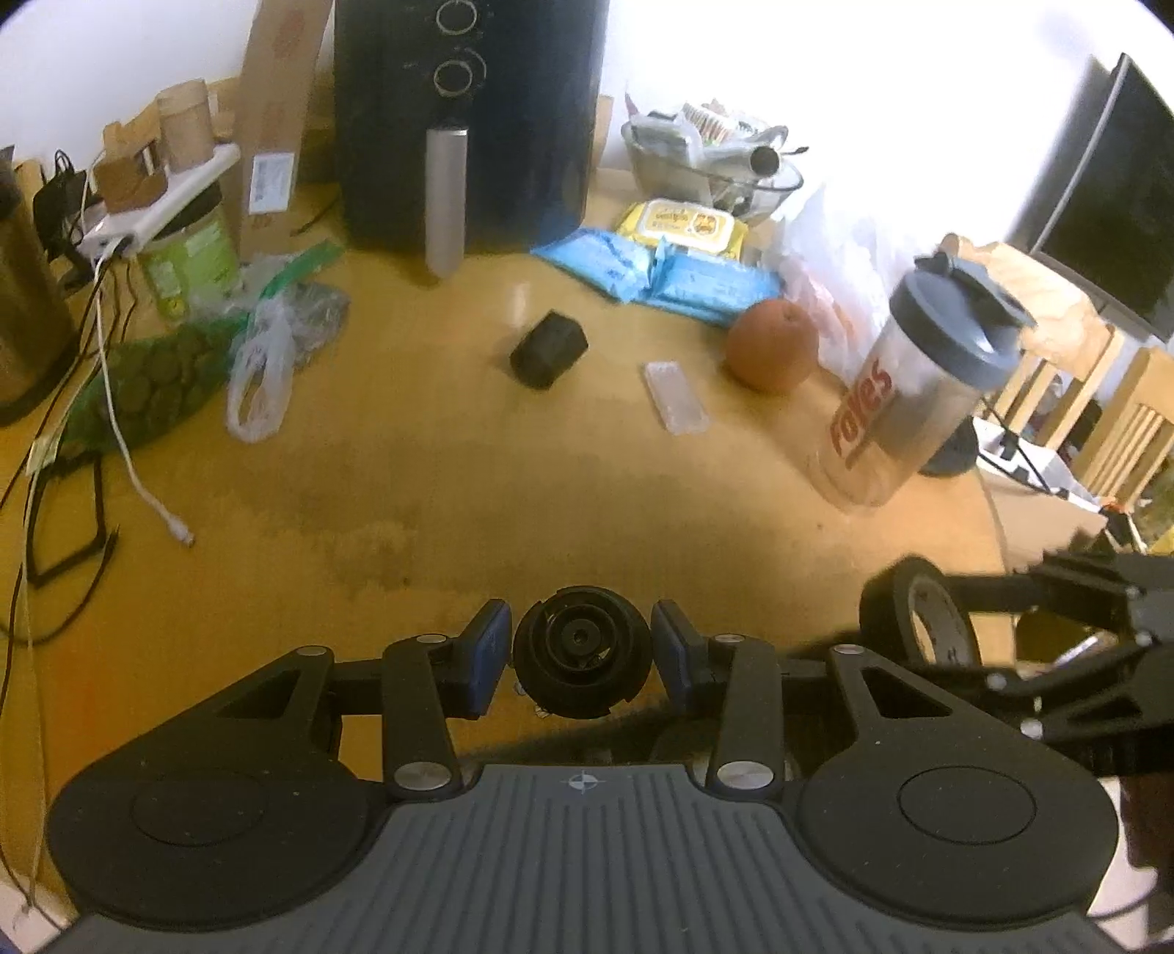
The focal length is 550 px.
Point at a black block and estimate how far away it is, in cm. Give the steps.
Pixel: (549, 351)
Endpoints: (518, 381), (577, 321)
Size in the image = sqrt((577 - 518)**2 + (381 - 321)**2) = 84 px
Actual size ~ 6.2 cm
Depth = focal length * actual size / size in the image = 550 * 6.2 / 84 = 40.6 cm
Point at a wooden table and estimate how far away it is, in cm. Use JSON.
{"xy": [513, 470], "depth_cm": 35.6}
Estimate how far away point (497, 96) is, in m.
0.354
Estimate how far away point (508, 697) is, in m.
0.273
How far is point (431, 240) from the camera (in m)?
0.399
